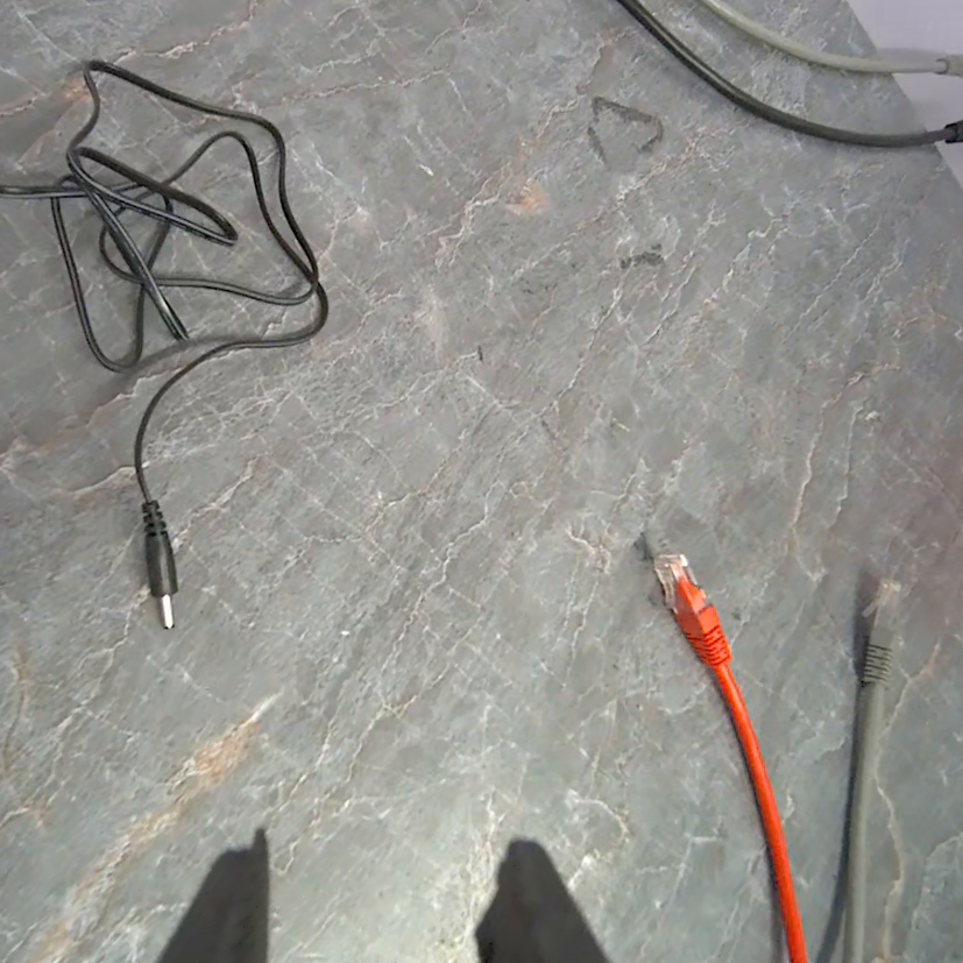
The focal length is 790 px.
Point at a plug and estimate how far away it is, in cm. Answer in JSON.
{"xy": [156, 524], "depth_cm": 23.2}
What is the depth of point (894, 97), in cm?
46.9
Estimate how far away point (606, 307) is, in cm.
33.7
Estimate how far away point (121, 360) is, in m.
0.252
